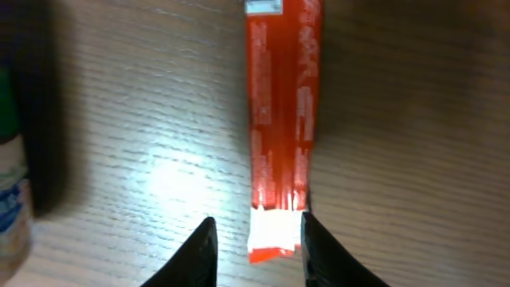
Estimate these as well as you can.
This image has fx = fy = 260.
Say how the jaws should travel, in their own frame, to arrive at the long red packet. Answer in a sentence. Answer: Go 0.4 inches right, 1.4 inches up and 1.2 inches forward.
